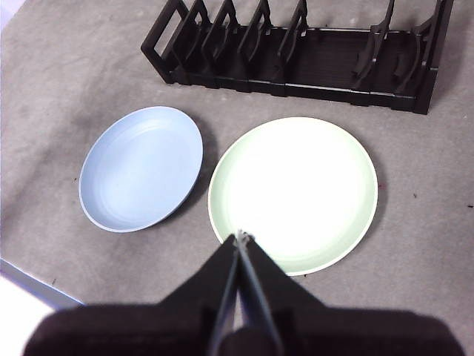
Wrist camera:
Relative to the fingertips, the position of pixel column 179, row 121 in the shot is higher.
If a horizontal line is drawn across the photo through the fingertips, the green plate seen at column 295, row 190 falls above it.
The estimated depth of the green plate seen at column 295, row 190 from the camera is 417 millimeters.
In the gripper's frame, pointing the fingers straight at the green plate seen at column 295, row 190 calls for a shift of 66 millimeters right and 95 millimeters down.
